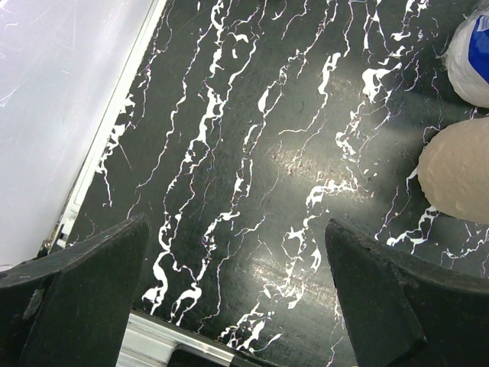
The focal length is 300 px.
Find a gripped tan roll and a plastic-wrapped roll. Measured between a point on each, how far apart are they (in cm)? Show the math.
Gripped tan roll: pixel (454, 160), depth ≈ 29.3 cm
Plastic-wrapped roll: pixel (467, 53), depth ≈ 29.4 cm
Offset in the image plane ≈ 10.8 cm
Depth offset = 29.4 - 29.3 = 0.1 cm
Straight-line distance = sqrt(offset in the image plane^2 + depth offset^2) = sqrt(10.8^2 + 0.1^2) = 10.8 cm
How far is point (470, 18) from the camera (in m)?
0.306
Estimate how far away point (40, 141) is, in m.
0.294
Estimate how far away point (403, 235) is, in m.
0.353
